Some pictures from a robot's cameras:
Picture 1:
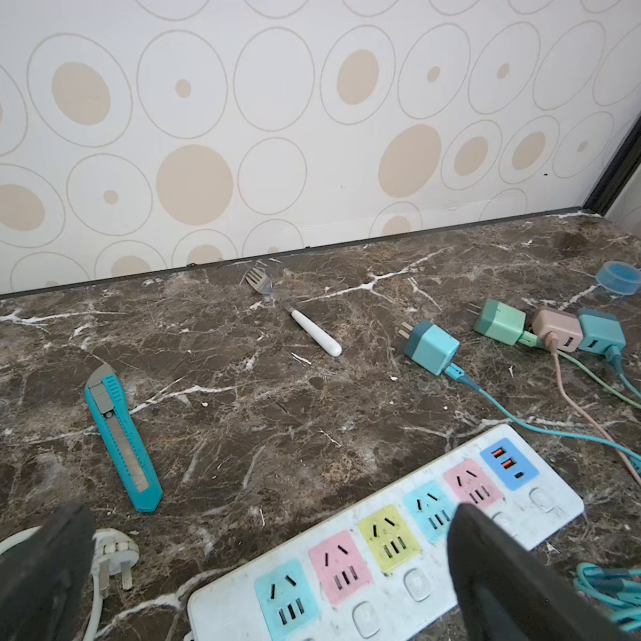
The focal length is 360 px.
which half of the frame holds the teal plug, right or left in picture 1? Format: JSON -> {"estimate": "right"}
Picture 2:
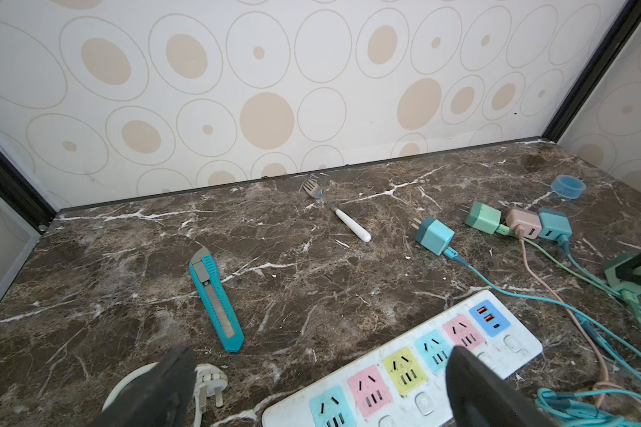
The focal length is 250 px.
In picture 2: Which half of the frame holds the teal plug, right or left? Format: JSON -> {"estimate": "right"}
